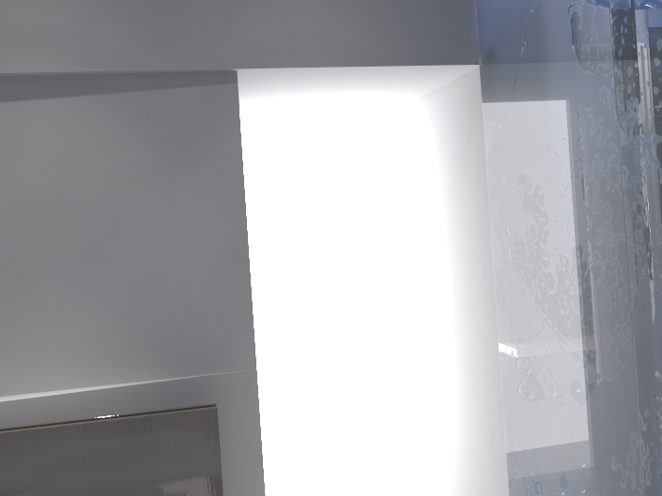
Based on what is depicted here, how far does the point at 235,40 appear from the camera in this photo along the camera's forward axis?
3017 mm

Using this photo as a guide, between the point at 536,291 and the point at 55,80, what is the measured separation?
71.9 inches

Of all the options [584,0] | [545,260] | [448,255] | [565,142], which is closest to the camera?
[584,0]

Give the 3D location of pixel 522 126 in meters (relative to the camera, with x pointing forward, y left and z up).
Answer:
(2.86, -0.67, 0.42)

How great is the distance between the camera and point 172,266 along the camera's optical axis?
3.02m

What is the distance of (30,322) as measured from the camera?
293cm

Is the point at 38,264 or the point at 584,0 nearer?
the point at 584,0

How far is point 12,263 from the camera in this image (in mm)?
2918

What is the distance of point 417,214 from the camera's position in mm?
4243

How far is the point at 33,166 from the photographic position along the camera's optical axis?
2924mm

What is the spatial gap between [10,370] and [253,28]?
1473mm

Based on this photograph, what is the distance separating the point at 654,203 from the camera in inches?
81.4

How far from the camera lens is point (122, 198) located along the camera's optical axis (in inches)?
117

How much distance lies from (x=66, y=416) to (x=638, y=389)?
6.09 ft

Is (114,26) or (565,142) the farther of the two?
(114,26)

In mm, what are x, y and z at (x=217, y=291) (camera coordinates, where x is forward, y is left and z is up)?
(3052, 411, -156)

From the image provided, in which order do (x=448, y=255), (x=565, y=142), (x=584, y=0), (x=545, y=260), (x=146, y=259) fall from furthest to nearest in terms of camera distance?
(x=448, y=255) > (x=146, y=259) > (x=545, y=260) > (x=565, y=142) > (x=584, y=0)

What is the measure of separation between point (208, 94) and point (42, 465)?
1.38 meters

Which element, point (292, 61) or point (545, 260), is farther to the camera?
point (292, 61)

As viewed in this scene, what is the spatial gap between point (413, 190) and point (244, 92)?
44.7 inches

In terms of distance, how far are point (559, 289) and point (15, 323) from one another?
1.85 m

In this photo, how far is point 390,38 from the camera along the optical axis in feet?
10.3

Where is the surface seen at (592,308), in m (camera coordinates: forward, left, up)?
(2.48, -0.79, -0.18)
